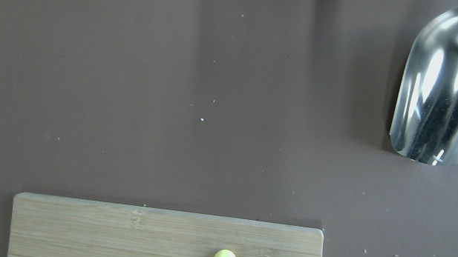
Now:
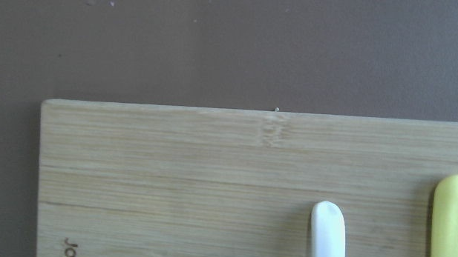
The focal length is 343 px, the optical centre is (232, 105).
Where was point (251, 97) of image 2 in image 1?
[131, 197]
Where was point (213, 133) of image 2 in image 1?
[104, 219]
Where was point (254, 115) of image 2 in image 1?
[127, 210]
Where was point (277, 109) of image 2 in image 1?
[144, 205]
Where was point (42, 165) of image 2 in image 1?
[11, 232]
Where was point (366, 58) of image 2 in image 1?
[192, 179]
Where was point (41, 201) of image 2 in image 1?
[9, 253]
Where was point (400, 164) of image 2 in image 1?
[199, 241]
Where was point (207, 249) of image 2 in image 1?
out of view
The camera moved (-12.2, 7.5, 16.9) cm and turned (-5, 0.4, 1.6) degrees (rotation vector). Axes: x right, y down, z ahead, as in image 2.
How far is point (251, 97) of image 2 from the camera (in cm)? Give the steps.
Match in image 1: (131, 197)
Lens distortion: small
Without the rotation = (131, 197) rotated by (5, -0.4, -1.6) degrees = (133, 168)
Disparity in x = 133 - 251 = -118 px
Pixels from centre = 133 - 232 = -99 px
Depth = (focal length × move right - pixels from centre × move ahead) / disparity = (343 × (-12.2) - (-99) × 16.9) / (-118) = (-4184.6 - (-1673.1)) / (-118) = -2511.5 / (-118) = 21.3 cm
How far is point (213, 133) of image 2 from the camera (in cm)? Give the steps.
Match in image 1: (104, 219)
Lens distortion: small
Without the rotation = (104, 219) rotated by (5, -0.4, -1.6) degrees = (107, 190)
Disparity in x = 107 - 213 = -106 px
Pixels from centre = 107 - 232 = -125 px
Depth = (focal length × move right - pixels from centre × move ahead) / disparity = (343 × (-12.2) - (-125) × 16.9) / (-106) = (-4184.6 - (-2112.5)) / (-106) = -2072.1 / (-106) = 19.5 cm
